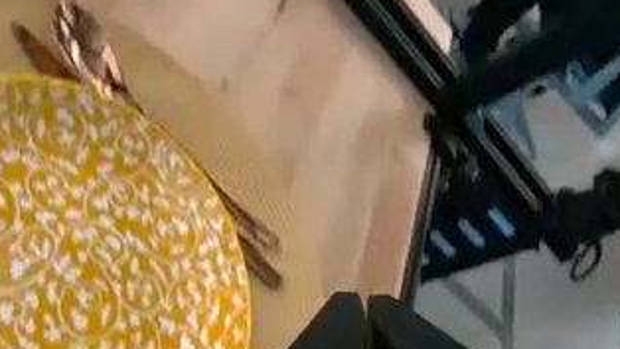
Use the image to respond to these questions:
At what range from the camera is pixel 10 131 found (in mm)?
328

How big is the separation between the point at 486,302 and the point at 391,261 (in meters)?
1.875

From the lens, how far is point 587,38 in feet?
2.038

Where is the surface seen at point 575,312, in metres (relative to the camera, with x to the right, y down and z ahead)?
(1.202, 0.627, 2.865)

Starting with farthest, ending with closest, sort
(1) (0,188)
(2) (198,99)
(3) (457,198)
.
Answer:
(3) (457,198), (2) (198,99), (1) (0,188)

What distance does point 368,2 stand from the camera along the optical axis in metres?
0.677

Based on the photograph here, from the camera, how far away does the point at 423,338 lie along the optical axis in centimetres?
8.5

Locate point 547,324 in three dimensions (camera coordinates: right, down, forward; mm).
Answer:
(978, 619, 2601)

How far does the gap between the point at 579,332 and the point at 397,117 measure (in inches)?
98.80

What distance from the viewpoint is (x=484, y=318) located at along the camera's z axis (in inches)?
89.01

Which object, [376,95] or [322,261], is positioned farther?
[376,95]

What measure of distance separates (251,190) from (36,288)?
18.2 cm

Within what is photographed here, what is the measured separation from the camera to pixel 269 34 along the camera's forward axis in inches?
21.92

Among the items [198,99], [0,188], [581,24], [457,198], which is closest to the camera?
[0,188]

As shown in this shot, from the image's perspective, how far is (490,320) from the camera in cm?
227.8

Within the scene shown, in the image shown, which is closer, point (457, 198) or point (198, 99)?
point (198, 99)

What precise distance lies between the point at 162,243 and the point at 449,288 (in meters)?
1.913

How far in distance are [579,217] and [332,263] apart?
431 mm

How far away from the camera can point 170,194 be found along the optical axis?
0.386 m

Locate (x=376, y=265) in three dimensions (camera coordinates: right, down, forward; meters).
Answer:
(0.056, 0.077, 0.539)

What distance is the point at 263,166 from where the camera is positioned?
0.480 m

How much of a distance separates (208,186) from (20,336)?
146mm

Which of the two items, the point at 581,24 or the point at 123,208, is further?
the point at 581,24
